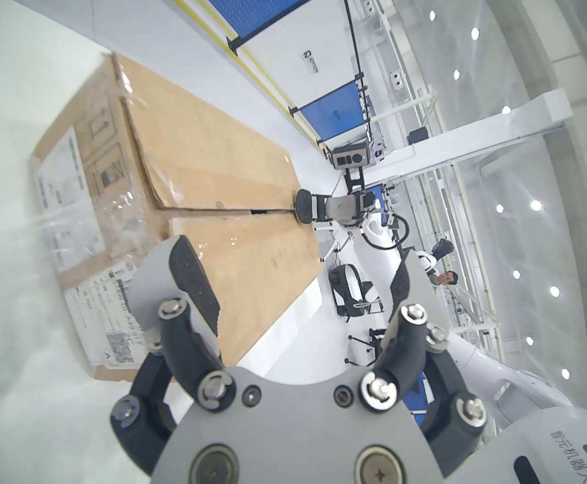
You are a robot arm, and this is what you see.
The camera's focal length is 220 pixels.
**Tell me how far into the scene the point at (x=337, y=106) sits, measured from the camera. Use a full sentence.**
Looking through the camera, the point at (x=337, y=106) is about 3.31 metres away.

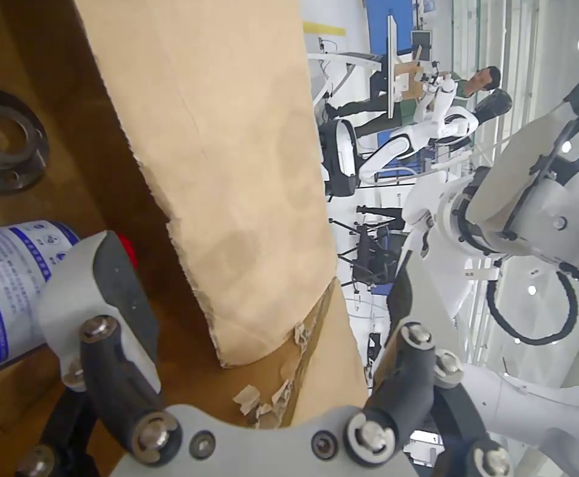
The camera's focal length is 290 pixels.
**Tell me how far into the scene the point at (x=131, y=77) sits, measured from the camera. Use a full sentence.**
Looking through the camera, the point at (x=131, y=77) is about 0.09 metres away.

